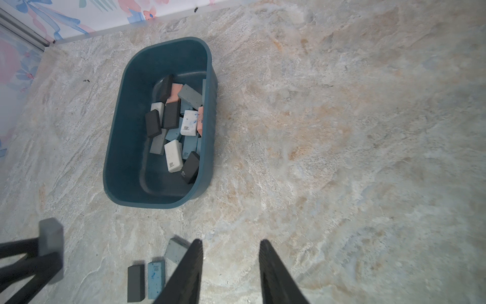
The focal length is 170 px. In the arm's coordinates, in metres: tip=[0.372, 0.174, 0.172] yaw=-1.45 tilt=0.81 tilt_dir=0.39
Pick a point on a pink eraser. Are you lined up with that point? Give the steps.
Pink eraser: pixel (176, 86)
Where the gripper would land if it went straight down: (263, 225)
Offset right in the picture ≈ -0.148 m
Offset up in the picture ≈ 0.226 m
Picture right, in the arm's axes = (cos(yaw), sin(yaw)) = (cos(-1.45), sin(-1.45)) = (0.121, -0.993)
Picture up, in the arm's axes = (-sin(yaw), cos(yaw)) = (0.993, 0.121)
Move = offset right * picture right + offset up * picture up = -0.148 * (0.121, -0.993) + 0.226 * (0.993, 0.121) = (0.207, 0.174) m
Goal = tip + move = (0.372, 0.174) + (0.207, 0.174) = (0.579, 0.348) m
Length of the move = sqrt(0.207^2 + 0.174^2) = 0.270 m
Lined up (within 0.02 m)? 0.270 >= 0.02, so no
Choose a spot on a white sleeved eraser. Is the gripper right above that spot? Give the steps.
White sleeved eraser: pixel (189, 121)
Where the gripper would land if it went straight down: (263, 225)
Offset right in the picture ≈ -0.111 m
Offset up in the picture ≈ 0.149 m
Picture right, in the arm's axes = (cos(yaw), sin(yaw)) = (cos(-1.45), sin(-1.45)) = (0.121, -0.993)
Picture up, in the arm's axes = (-sin(yaw), cos(yaw)) = (0.993, 0.121)
Move = offset right * picture right + offset up * picture up = -0.111 * (0.121, -0.993) + 0.149 * (0.993, 0.121) = (0.135, 0.128) m
Goal = tip + move = (0.372, 0.174) + (0.135, 0.128) = (0.507, 0.302) m
Length of the move = sqrt(0.135^2 + 0.128^2) = 0.186 m
Lined up (within 0.02 m)? 0.186 >= 0.02, so no
